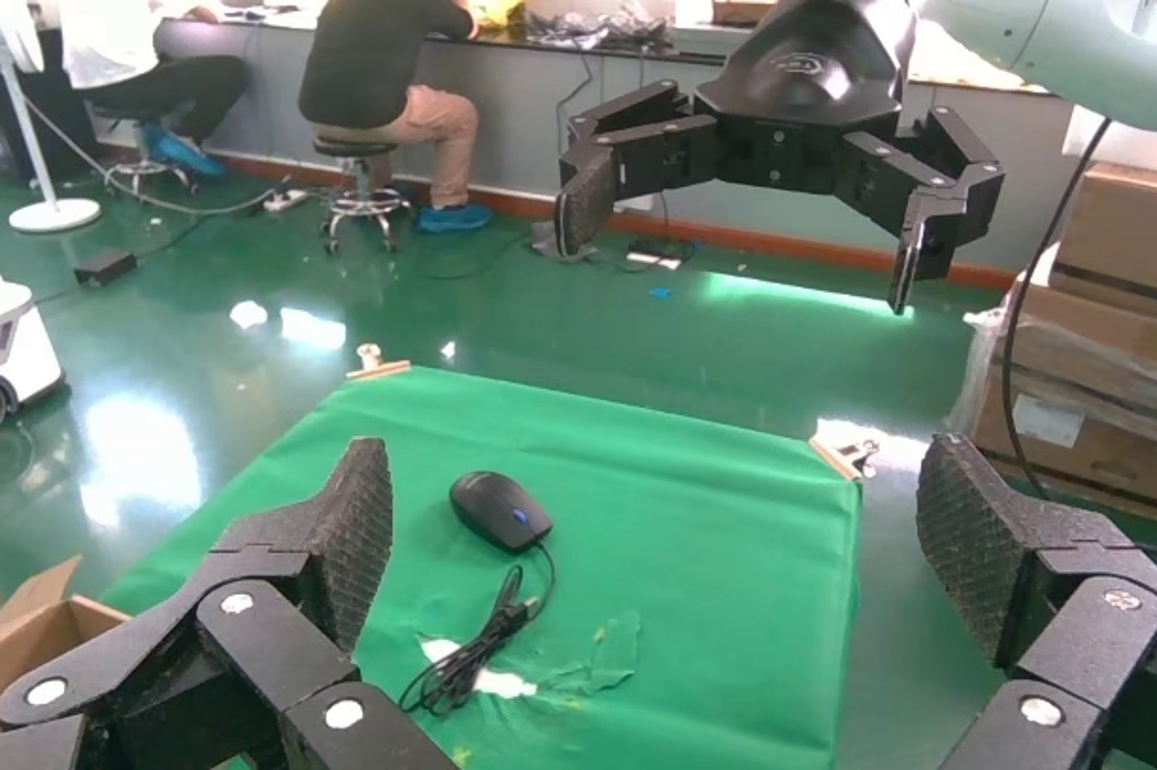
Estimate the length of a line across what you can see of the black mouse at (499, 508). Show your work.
True size: about 6.1 cm
Endpoints: (476, 532), (522, 487)
Size in pixels = sqrt((522 - 476)^2 + (532 - 487)^2) = 64 px
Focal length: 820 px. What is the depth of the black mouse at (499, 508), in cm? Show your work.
Depth = focal length * true size / size in pixels = 820 * 6.1 / 64 = 78.2 cm
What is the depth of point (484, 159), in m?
3.54
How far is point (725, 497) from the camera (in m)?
0.81
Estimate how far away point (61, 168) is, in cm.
387.2
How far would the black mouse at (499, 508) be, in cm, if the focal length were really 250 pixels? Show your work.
Depth = focal length * true size / size in pixels = 250 * 6.1 / 64 = 23.8 cm
